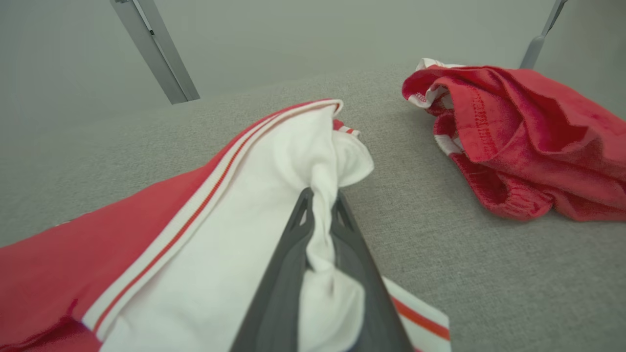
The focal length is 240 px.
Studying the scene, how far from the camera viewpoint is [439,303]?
0.401 ft

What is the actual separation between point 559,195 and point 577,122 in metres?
0.047

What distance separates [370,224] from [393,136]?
0.305ft

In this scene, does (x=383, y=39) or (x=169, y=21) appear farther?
(x=383, y=39)

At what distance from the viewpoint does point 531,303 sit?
0.119m

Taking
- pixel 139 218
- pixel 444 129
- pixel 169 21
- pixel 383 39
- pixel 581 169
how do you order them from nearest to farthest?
pixel 581 169 → pixel 139 218 → pixel 444 129 → pixel 169 21 → pixel 383 39

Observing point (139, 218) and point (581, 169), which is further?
point (139, 218)

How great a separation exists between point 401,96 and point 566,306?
21.2cm

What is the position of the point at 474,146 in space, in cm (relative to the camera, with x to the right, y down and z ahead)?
(9.9, -1.8, 14.7)

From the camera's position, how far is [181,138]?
248 mm

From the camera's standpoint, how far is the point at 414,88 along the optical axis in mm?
207

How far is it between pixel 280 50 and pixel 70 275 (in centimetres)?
55.9

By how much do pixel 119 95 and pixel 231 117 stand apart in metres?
0.501

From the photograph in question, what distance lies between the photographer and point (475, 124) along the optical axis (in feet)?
0.486

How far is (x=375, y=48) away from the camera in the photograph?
60.1 cm

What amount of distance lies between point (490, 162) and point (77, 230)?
26.8 cm

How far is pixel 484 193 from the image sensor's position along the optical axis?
15.2cm

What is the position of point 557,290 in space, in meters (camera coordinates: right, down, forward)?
(0.129, 0.061, 0.121)

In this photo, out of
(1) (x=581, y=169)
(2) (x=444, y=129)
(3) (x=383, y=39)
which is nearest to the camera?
(1) (x=581, y=169)

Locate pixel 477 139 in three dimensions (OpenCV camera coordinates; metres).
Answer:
(0.101, -0.022, 0.147)

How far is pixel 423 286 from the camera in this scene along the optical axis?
12.8 cm

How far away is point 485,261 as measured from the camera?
134 millimetres

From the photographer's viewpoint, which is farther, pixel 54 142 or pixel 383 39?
pixel 383 39
